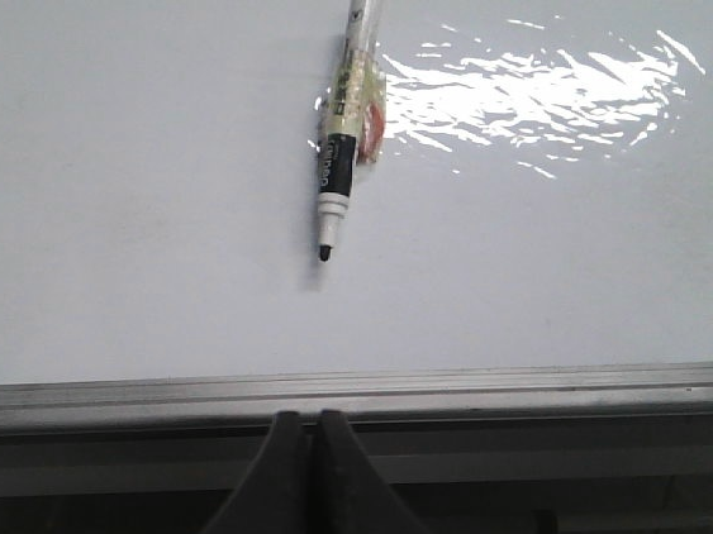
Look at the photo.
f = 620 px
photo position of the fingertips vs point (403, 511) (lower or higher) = higher
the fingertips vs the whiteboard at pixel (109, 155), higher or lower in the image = lower
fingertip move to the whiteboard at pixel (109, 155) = 9.2 cm left, 2.2 cm up and 20.6 cm forward
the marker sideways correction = 2.1 cm right
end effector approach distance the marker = 19.6 cm
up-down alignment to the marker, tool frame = 4.8 cm up
